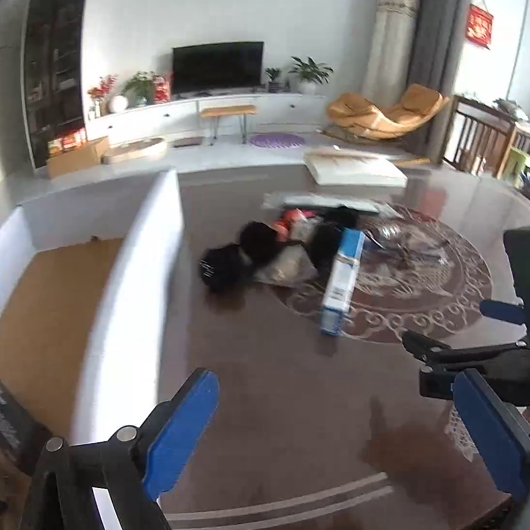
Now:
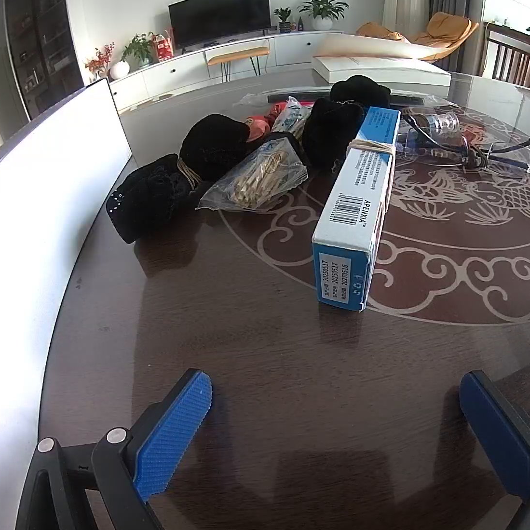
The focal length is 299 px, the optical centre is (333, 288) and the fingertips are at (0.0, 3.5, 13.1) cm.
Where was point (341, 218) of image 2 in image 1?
[333, 297]
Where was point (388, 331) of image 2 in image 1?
[349, 344]
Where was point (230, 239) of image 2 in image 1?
[270, 298]
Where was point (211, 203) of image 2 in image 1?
[261, 279]
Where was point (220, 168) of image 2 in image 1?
[262, 255]
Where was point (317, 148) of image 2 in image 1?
[318, 255]
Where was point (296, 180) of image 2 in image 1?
[310, 274]
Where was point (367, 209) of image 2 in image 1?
[344, 293]
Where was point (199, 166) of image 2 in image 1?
[252, 255]
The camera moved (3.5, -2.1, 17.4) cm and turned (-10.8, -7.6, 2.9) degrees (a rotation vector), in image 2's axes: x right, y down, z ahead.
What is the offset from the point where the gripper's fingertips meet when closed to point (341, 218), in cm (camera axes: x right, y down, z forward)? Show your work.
In image 1: (333, 297)
Lens distortion: small
Without the rotation = (333, 297) rotated by (10.8, 7.6, -2.9) degrees = (372, 239)
Disparity in x = 372 - 341 = 31 px
Pixels from centre = 372 - 333 = 39 px
Depth = (focal length * move right - pixels from centre * move ahead) / disparity = (299 * 3.5 - 39 * 17.4) / 31 = (1046.5 - 678.6) / 31 = 367.9 / 31 = 11.9 cm
Right of the camera = (x - centre x) * depth / focal length = (341 - 333) * 11.9 / 299 = 0.3 cm
Down from the camera = (y - centre y) * depth / focal length = (218 - 288) * 11.9 / 299 = -2.8 cm
From the fingertips = (right, down, depth) - fingertips = (0.3, -2.8, 11.9) - (0.0, 3.5, 13.1) = (0.3, -6.3, -1.2) cm
Between the fingers? no
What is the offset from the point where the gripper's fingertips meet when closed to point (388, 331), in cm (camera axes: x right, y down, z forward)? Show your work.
In image 1: (349, 344)
Lens distortion: small
Without the rotation = (349, 344) rotated by (10.8, 7.6, -2.9) degrees = (390, 285)
Disparity in y = 285 - 331 = -46 px
Pixels from centre = 285 - 288 = -3 px
Depth = (focal length * move down - pixels from centre * move ahead) / disparity = (299 * (-2.1) - (-3) * 17.4) / (-46) = (-627.9 - (-52.2)) / (-46) = -575.7 / (-46) = 12.5 cm
Right of the camera = (x - centre x) * depth / focal length = (388 - 333) * 12.5 / 299 = 2.3 cm
Down from the camera = (y - centre y) * depth / focal length = (331 - 288) * 12.5 / 299 = 1.8 cm
From the fingertips = (right, down, depth) - fingertips = (2.3, 1.8, 12.5) - (0.0, 3.5, 13.1) = (2.3, -1.7, -0.6) cm
Between the fingers? maybe
